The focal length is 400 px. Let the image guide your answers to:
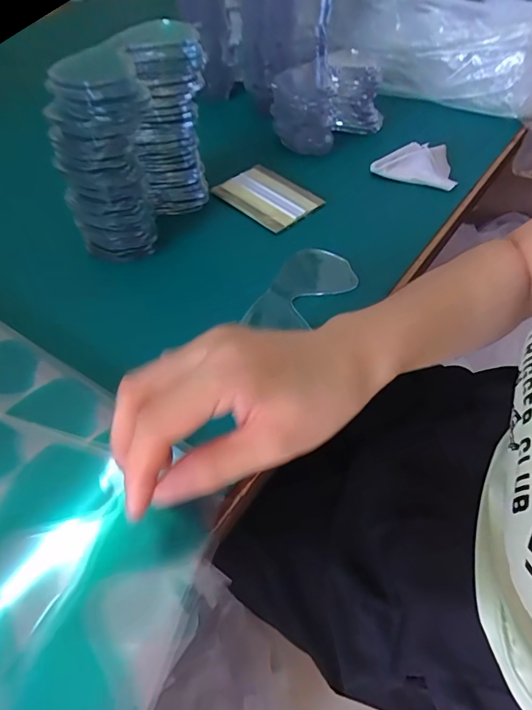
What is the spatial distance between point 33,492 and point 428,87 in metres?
0.657

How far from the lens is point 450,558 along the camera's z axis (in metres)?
0.306

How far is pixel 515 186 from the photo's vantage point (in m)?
0.965

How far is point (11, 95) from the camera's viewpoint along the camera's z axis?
0.304 meters

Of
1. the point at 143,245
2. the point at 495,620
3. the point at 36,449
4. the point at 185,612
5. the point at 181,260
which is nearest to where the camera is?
the point at 185,612

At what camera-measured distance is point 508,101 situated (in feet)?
1.724

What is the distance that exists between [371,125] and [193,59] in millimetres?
271

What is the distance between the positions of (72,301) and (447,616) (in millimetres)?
498

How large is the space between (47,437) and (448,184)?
0.462 m

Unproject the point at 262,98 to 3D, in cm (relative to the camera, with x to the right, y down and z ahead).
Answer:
(-0.5, -34.7, 54.9)

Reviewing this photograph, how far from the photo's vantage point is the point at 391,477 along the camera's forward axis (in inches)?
14.21

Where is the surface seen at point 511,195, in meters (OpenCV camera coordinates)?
(0.592, -0.386, 0.977)

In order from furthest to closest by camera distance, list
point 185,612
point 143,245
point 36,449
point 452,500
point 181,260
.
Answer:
1. point 181,260
2. point 143,245
3. point 452,500
4. point 36,449
5. point 185,612

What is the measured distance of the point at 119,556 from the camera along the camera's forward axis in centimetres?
22.1

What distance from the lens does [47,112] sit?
0.300m

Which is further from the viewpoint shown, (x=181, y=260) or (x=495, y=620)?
(x=181, y=260)

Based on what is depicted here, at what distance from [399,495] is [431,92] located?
53.6 cm

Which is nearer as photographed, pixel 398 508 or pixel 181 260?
pixel 398 508

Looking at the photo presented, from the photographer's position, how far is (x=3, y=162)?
364mm

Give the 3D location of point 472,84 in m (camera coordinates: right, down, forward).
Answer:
(0.276, -0.362, 0.541)

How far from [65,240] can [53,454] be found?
0.921 feet

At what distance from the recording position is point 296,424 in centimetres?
18.7
